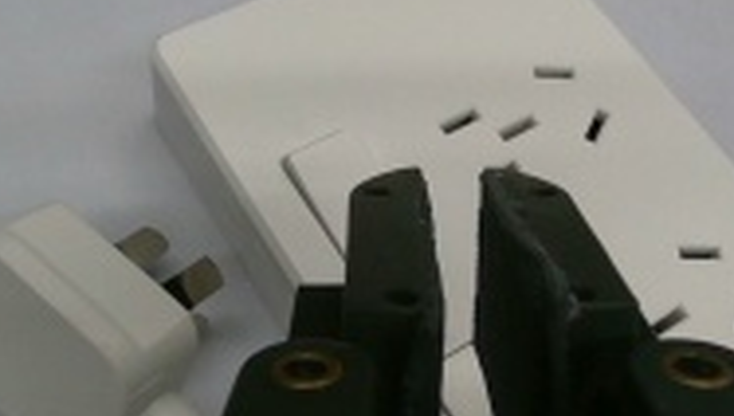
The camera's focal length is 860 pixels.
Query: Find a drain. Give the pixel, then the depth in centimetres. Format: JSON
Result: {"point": null, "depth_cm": null}
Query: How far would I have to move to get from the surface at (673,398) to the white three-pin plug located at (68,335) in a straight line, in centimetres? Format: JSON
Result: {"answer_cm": 8.4}
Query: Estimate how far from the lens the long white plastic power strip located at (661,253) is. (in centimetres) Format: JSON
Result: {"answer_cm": 15.0}
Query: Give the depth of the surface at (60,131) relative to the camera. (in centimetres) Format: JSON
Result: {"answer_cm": 17.5}
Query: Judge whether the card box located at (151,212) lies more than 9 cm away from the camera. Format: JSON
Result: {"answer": null}
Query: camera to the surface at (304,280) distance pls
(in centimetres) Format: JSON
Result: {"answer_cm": 14.0}
